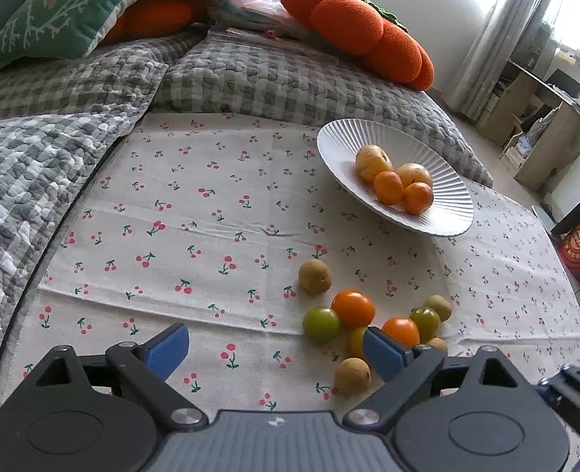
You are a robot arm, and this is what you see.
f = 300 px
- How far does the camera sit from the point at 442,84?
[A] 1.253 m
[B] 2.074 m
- B
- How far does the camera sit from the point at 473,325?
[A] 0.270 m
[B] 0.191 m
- A
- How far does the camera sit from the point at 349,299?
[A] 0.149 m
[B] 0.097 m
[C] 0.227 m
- C
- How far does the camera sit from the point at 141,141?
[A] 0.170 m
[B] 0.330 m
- B
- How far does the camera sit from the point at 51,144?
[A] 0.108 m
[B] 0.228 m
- B
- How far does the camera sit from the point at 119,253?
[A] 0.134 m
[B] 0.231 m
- B
